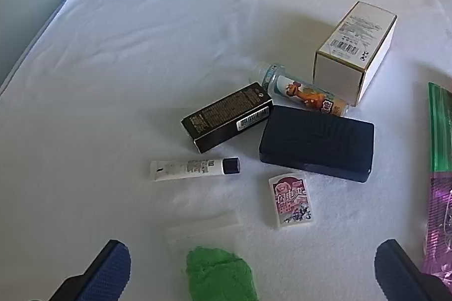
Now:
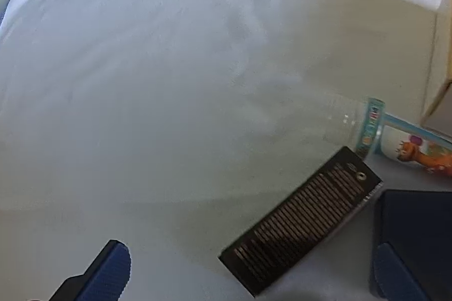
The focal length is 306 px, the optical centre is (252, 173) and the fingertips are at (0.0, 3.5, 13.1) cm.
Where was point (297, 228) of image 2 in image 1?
[223, 111]
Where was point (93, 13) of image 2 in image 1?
[140, 12]
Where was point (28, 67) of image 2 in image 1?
[89, 36]
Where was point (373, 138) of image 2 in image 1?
[270, 79]
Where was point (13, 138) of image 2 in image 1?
[69, 75]
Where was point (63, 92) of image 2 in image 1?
[111, 54]
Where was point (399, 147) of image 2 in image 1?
[286, 86]
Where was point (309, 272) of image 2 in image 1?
[228, 146]
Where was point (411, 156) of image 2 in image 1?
[293, 92]
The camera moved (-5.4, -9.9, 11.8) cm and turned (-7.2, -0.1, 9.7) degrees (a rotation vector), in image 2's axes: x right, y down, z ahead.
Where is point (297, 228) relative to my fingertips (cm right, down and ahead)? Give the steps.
In image 1: (223, 111)
Lens distortion: small
With the camera's turn undone = (223, 111) rotated by (7.2, 0.1, -9.7) degrees = (209, 76)
Parallax in y = 76 − 228 = -152 px
Pixels from centre = 76 − 173 = -97 px
Depth = (focal length × move down − pixels from centre × move ahead) ÷ parallax = (306 × (-9.9) − (-97) × 11.8) ÷ (-152) = (-3029.4 − (-1144.6)) ÷ (-152) = -1884.8 ÷ (-152) = 12.4 cm
Right of the camera = (x − centre x) × depth ÷ focal length = (297 − 252) × 12.4 ÷ 306 = 1.8 cm
Down from the camera = (y − centre y) × depth ÷ focal length = (228 − 173) × 12.4 ÷ 306 = 2.2 cm
From the fingertips = (right, down, depth) − fingertips = (1.8, 2.2, 12.4) − (0.0, 3.5, 13.1) = (1.8, -1.3, -0.7) cm
Between the fingers? maybe
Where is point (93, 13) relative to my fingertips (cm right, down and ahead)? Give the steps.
In image 1: (140, 12)
Lens distortion: too large to triangulate
Depth ≈ 22.1 cm
Right of the camera ≈ -14.4 cm
Down from the camera ≈ -14.4 cm
From the fingertips = (right, down, depth) − fingertips = (-14.4, -14.4, 22.1) − (0.0, 3.5, 13.1) = (-14.4, -17.9, 9.0) cm
Between the fingers? no
